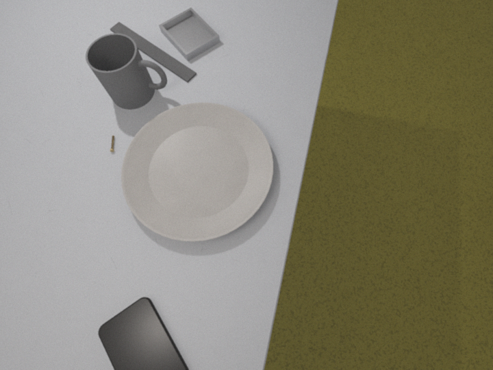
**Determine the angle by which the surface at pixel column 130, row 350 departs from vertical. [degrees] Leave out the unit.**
90

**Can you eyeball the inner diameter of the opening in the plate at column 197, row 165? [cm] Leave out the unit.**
23

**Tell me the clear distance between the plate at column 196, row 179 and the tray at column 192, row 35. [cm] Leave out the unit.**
11

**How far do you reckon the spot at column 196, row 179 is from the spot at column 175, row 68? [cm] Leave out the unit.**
23

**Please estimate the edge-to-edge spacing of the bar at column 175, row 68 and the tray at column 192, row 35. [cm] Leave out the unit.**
1

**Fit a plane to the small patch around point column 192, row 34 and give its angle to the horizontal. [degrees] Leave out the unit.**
0

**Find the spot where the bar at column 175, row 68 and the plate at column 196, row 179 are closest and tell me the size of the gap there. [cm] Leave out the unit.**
6

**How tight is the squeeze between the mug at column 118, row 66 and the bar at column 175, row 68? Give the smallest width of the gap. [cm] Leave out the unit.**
4

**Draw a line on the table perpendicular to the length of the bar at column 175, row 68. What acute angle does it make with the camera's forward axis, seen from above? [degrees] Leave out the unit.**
39

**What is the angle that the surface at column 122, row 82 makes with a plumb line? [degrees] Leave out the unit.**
0

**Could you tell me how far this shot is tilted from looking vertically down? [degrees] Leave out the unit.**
22

